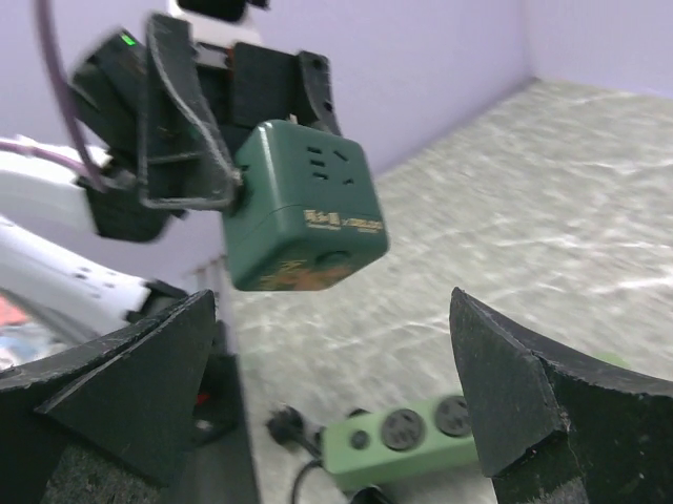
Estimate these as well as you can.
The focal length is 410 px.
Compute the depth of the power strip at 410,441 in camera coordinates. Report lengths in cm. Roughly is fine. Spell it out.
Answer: thirty-two centimetres
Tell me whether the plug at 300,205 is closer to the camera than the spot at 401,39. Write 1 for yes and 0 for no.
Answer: 1
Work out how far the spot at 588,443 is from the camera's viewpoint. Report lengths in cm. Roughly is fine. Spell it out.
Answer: six centimetres
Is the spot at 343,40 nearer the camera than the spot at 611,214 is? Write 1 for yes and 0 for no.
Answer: 0
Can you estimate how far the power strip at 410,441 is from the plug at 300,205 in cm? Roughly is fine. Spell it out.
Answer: twenty-four centimetres
